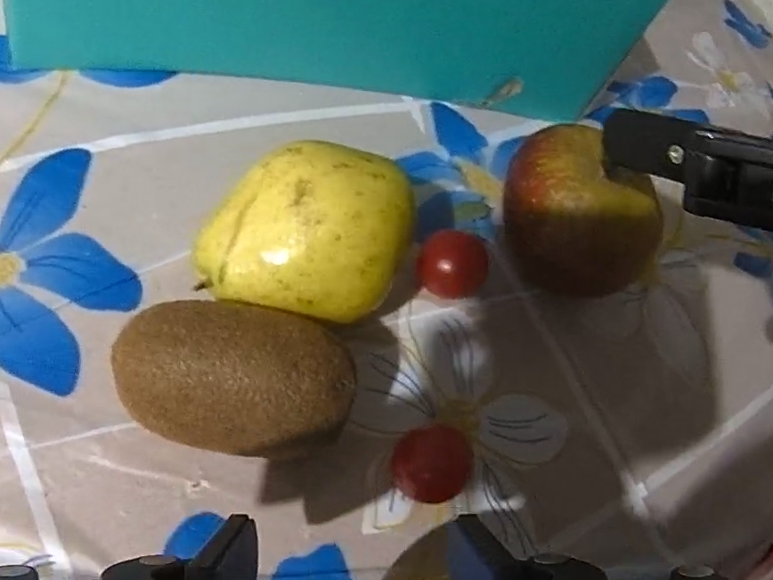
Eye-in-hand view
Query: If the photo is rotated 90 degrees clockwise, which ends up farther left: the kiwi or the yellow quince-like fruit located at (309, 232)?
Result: the kiwi
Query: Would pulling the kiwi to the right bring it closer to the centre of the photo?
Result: yes
